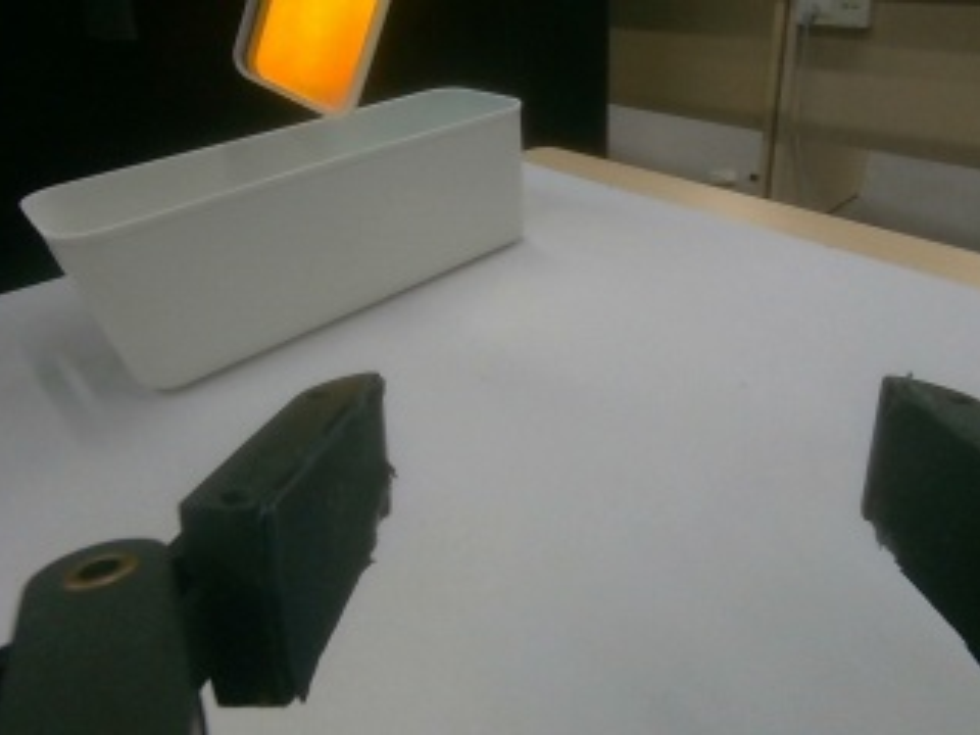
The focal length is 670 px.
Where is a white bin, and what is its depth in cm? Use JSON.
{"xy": [225, 243], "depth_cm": 33.2}
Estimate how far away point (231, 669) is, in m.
0.07
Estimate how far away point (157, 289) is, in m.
0.32
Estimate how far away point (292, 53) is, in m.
0.36
